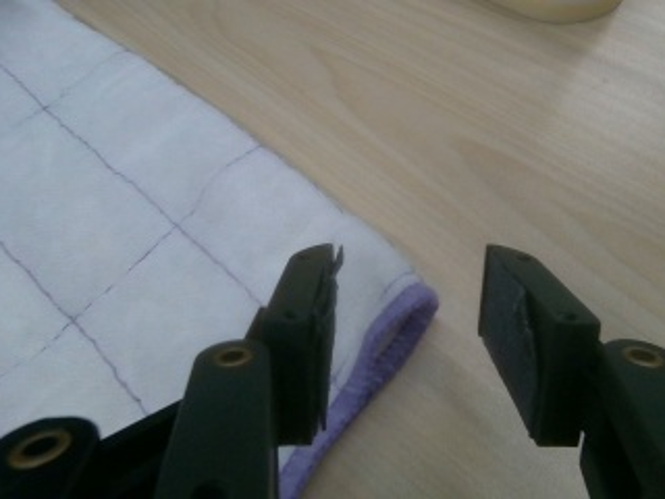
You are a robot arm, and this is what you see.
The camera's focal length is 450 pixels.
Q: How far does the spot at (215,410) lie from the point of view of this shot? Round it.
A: It's roughly 6 centimetres from the lens.
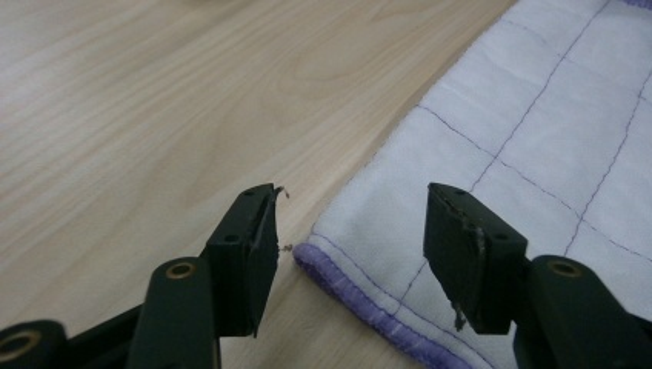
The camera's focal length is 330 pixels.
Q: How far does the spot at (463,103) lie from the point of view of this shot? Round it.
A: It's roughly 18 centimetres from the lens.
